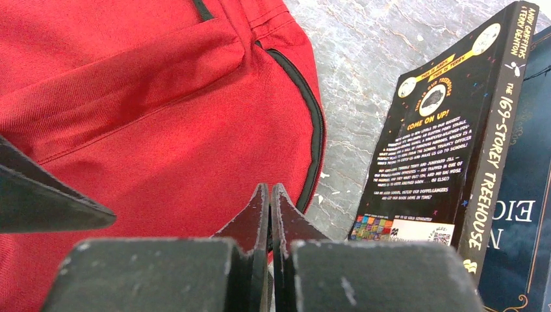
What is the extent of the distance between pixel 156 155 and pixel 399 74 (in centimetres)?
27.2

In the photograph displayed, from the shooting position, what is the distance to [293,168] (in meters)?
0.253

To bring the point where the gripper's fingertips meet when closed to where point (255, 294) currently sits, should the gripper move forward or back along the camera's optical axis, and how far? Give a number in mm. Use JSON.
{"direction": "back", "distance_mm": 92}

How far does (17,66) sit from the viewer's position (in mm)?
218

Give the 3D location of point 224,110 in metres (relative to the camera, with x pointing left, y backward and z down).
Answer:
(0.046, -0.261, -0.043)

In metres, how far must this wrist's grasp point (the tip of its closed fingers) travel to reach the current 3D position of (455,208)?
0.115

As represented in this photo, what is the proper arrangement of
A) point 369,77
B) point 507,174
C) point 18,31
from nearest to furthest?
point 507,174 < point 18,31 < point 369,77

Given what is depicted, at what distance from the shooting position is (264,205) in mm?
109

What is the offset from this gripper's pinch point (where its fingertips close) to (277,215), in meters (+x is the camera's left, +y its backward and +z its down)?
(-0.003, 0.051, 0.004)

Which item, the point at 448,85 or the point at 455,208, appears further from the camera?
the point at 448,85

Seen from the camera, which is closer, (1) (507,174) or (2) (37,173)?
(2) (37,173)

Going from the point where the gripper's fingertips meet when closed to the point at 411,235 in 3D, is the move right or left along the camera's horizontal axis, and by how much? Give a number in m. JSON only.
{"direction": "right", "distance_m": 0.099}

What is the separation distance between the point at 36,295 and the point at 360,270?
246mm

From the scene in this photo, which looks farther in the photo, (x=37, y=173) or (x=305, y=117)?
(x=305, y=117)

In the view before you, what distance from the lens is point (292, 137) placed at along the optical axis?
25.8 centimetres

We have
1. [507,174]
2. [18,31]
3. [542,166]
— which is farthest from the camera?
[18,31]

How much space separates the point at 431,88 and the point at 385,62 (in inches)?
3.15

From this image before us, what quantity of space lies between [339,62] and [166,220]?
24.2 cm

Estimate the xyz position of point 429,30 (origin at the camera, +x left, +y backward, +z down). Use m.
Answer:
(-0.185, -0.331, -0.150)

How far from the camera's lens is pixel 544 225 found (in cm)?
15.4

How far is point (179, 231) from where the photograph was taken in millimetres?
229

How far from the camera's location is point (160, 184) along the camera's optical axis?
0.773 feet

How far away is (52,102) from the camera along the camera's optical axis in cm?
19.6

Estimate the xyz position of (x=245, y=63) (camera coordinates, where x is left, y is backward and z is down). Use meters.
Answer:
(0.027, -0.273, -0.091)

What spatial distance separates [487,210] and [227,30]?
24.4 cm

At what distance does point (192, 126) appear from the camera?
0.828 feet

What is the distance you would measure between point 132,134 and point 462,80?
271mm
